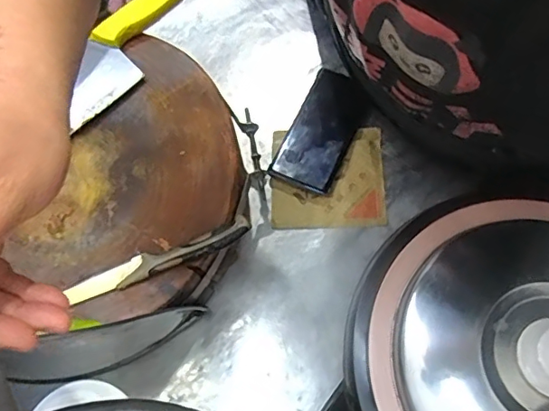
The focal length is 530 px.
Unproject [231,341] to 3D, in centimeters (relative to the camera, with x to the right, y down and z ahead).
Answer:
(-4.3, 14.1, 54.9)

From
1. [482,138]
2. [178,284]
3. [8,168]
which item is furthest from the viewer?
[178,284]

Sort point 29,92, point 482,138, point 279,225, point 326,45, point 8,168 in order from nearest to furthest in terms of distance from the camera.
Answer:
1. point 8,168
2. point 29,92
3. point 482,138
4. point 279,225
5. point 326,45

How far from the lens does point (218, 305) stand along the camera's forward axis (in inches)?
22.16

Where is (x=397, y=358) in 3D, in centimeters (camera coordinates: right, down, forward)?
(10.0, 12.4, 42.5)

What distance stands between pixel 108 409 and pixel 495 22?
12.26 inches

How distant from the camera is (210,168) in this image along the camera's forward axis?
0.53 meters

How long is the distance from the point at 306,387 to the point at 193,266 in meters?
0.17

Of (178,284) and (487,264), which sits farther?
(178,284)

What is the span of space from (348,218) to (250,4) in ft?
1.09

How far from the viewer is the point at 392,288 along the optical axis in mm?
456

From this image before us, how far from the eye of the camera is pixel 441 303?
41.7 centimetres

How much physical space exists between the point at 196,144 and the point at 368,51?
219 mm

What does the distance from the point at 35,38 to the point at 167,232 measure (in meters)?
0.25

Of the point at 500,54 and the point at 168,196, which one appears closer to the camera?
the point at 500,54

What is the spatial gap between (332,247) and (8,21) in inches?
15.18

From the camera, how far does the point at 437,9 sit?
0.990ft

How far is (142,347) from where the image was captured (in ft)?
1.79

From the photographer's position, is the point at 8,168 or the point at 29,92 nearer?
the point at 8,168

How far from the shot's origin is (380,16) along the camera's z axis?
347 mm

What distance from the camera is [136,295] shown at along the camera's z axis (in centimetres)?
48.6

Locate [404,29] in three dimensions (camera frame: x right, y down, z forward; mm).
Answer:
(84, -114, 337)

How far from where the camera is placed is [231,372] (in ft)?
1.77
